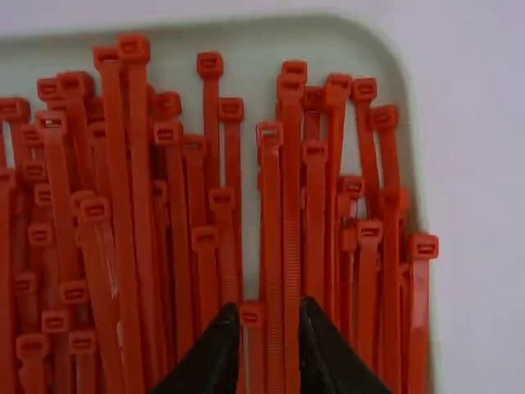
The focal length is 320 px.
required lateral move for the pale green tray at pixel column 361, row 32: right
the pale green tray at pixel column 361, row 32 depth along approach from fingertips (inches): 2.5
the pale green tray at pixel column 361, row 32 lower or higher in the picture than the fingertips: higher
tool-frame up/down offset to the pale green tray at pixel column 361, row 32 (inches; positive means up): 3.0
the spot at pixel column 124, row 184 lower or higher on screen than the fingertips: higher
